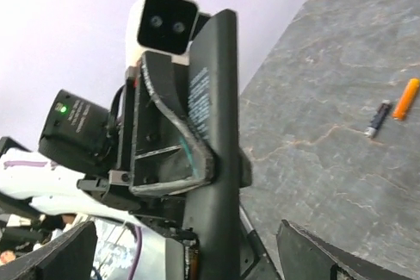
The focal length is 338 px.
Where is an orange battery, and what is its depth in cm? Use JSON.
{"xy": [407, 98], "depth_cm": 33.6}
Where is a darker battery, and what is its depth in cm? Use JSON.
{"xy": [377, 120], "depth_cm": 35.9}
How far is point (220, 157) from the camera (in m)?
0.168
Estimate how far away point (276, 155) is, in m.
0.493
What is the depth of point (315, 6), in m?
0.556
